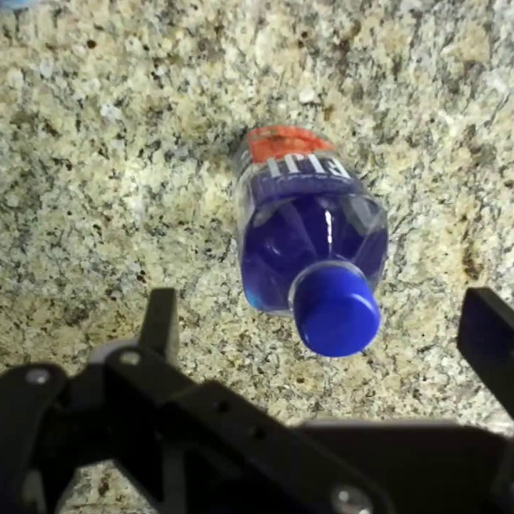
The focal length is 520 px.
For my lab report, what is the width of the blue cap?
0.03 metres
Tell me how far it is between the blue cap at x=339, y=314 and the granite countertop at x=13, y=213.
0.26 metres
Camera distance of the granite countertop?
0.36 metres
